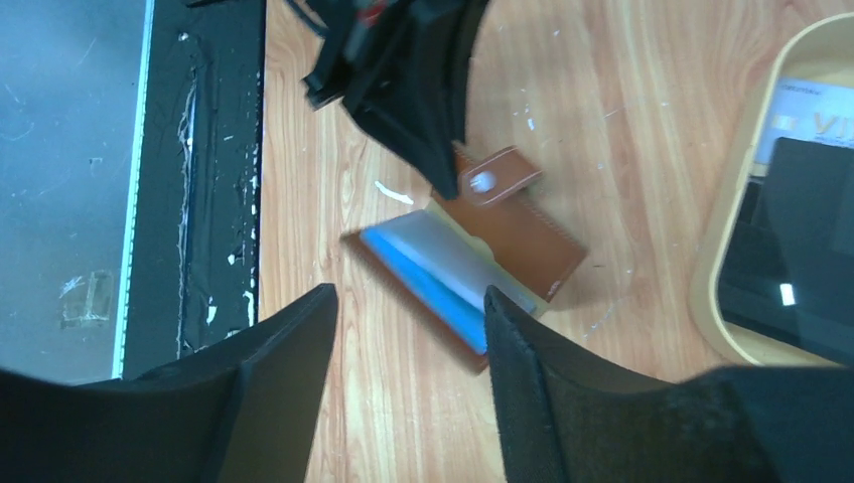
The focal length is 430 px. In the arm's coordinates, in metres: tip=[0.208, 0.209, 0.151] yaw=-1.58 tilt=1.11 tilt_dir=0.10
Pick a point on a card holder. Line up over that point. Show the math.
Card holder: at (475, 242)
Where the gripper would land: (461, 317)
Offset right in the image ≈ 0.013 m
Offset up in the image ≈ 0.044 m
Image right, in the arm's axes = (cos(yaw), sin(yaw)) = (cos(-1.58), sin(-1.58)) = (-0.009, -1.000)
Image up, in the arm's axes = (-sin(yaw), cos(yaw)) = (1.000, -0.009)
Move = offset right × image right + offset up × image up = 0.013 × (-0.009, -1.000) + 0.044 × (1.000, -0.009) = (0.044, -0.013) m
New position = tip + move = (0.208, 0.209) + (0.044, -0.013) = (0.252, 0.196) m
Length of the move = √(0.044² + (-0.013)²) = 0.046 m
Lined up to begin with (within 0.02 m)? 0.046 ≥ 0.02, so no
